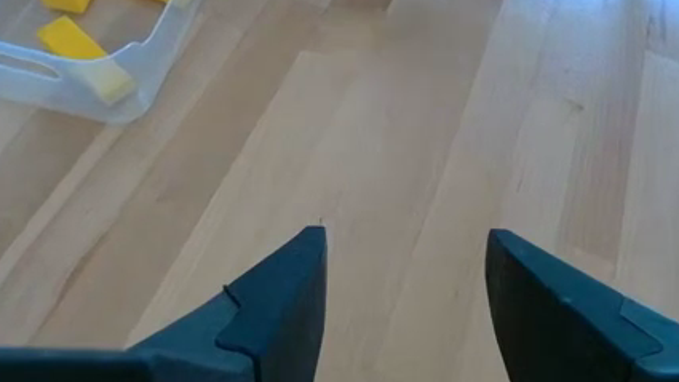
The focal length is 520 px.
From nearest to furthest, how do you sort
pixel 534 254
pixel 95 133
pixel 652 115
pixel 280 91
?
pixel 534 254
pixel 95 133
pixel 280 91
pixel 652 115

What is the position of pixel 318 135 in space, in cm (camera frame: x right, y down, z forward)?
(-1.5, -4.2, 38.5)

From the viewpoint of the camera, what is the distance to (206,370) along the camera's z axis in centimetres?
4.6

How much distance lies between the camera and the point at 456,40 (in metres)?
0.44

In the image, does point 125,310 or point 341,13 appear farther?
point 341,13

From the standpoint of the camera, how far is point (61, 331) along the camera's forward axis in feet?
1.01

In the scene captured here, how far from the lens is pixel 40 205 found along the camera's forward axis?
33.9 cm

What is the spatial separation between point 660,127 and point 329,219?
30.0 centimetres

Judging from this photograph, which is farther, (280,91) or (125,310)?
(280,91)

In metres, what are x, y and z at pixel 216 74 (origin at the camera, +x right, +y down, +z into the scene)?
(-0.094, -0.090, 0.397)

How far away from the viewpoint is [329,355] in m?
0.32

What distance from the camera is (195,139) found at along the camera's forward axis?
371 millimetres

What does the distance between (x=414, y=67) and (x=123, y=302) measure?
276 mm

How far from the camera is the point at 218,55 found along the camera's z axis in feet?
1.33

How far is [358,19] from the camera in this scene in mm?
439

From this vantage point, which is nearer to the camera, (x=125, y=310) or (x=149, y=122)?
(x=125, y=310)

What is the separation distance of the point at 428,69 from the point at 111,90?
0.24 metres

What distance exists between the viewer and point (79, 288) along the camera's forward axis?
1.050ft

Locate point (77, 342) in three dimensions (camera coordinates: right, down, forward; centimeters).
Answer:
(-15.0, 8.7, 30.7)

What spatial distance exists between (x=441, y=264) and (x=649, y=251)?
0.16 meters

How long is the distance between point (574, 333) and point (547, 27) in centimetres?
45.8

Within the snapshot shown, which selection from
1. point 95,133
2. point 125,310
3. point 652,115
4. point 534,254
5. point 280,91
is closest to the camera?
point 534,254

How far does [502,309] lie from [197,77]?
0.35 metres
